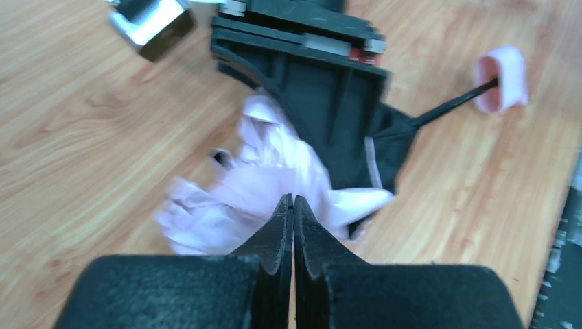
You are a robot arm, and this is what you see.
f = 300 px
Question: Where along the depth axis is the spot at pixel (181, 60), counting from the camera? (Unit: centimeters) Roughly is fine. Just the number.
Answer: 28

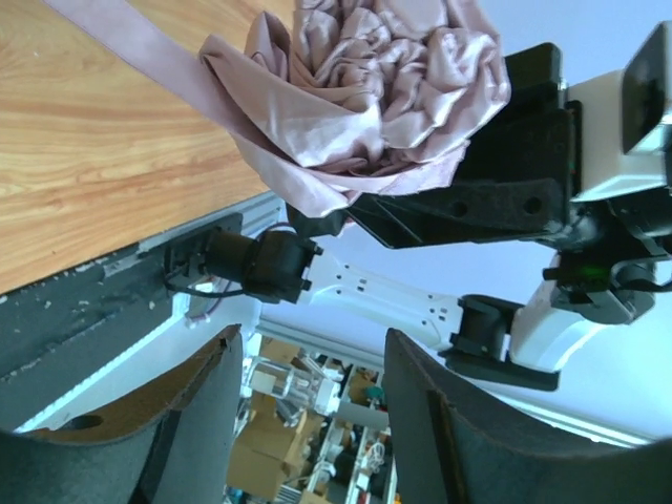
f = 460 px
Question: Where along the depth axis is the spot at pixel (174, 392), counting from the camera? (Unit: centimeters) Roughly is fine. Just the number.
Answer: 10

